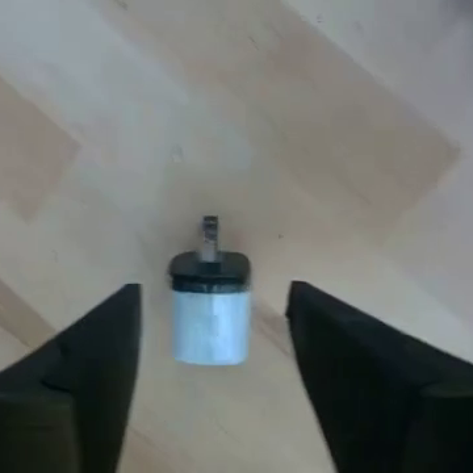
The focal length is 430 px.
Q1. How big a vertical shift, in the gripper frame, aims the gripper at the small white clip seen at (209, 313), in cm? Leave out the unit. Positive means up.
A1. -2.0

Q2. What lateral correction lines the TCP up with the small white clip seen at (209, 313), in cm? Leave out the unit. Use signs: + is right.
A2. -0.2

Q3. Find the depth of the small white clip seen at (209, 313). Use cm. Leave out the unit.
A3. 14.5

